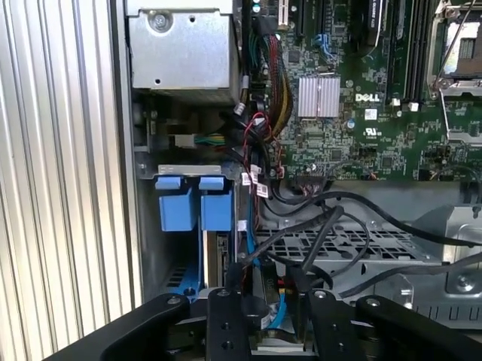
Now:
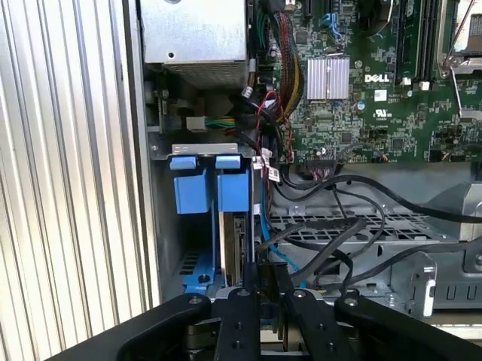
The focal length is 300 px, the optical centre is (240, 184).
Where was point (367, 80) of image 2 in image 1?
[357, 99]
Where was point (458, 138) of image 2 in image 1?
[446, 158]
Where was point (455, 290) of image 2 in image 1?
[437, 310]
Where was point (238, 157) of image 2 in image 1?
[221, 179]
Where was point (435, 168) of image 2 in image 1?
[424, 187]
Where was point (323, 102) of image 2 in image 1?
[314, 120]
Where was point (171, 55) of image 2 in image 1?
[157, 81]
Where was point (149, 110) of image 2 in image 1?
[138, 131]
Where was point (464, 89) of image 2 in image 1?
[453, 110]
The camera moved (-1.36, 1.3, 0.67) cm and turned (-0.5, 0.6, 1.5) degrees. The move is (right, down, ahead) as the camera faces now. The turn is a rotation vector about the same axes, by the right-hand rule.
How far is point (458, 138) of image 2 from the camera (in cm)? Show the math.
Same point in image 1: (446, 158)
Lens distortion: small
With the camera's turn undone = (446, 158) rotated by (0.5, -0.6, -1.5) degrees = (441, 150)
Disparity in x = 441 - 458 = -17 px
Pixels from centre = 441 - 240 = 201 px
Depth = (focal length × move right - pixels from centre × move ahead) / disparity = (300 × (-1.36) - 201 × 0.67) / (-17) = (-408 - 134.67) / (-17) = -542.67 / (-17) = 31.9 cm
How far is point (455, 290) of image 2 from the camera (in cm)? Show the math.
Same point in image 1: (437, 310)
Lens distortion: small
With the camera's turn undone = (437, 310) rotated by (0.5, -0.6, -1.5) degrees = (435, 301)
Disparity in x = 435 - 455 = -20 px
Pixels from centre = 435 - 240 = 195 px
Depth = (focal length × move right - pixels from centre × move ahead) / disparity = (300 × (-1.36) - 195 × 0.67) / (-20) = (-408 - 130.65) / (-20) = -538.65 / (-20) = 26.9 cm
